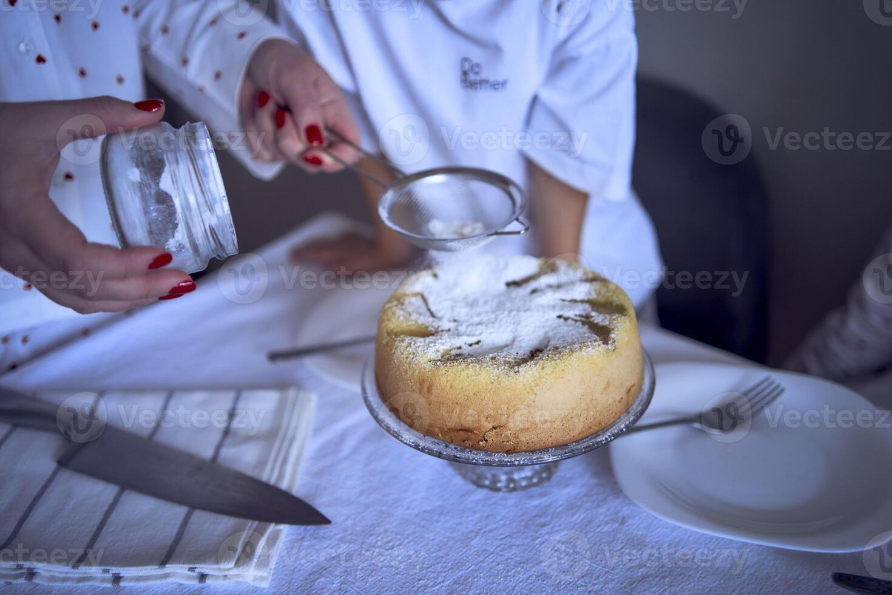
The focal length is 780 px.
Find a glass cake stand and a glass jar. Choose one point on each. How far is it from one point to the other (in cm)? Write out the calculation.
Glass cake stand: at (501, 462), depth ≈ 47.7 cm
Glass jar: at (168, 193), depth ≈ 50.4 cm
Offset across the image ≈ 27.0 cm
Depth offset = 50.4 − 47.7 = 2.7 cm
Distance = √(offset across the image² + depth offset²) = √(27.0² + 2.7²) = 27.1 cm
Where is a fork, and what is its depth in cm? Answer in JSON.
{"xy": [728, 410], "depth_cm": 58.7}
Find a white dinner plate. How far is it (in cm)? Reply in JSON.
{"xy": [343, 327], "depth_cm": 73.6}
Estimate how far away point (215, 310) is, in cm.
78.1
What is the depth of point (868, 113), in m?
0.847
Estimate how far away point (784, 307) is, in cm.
102.0
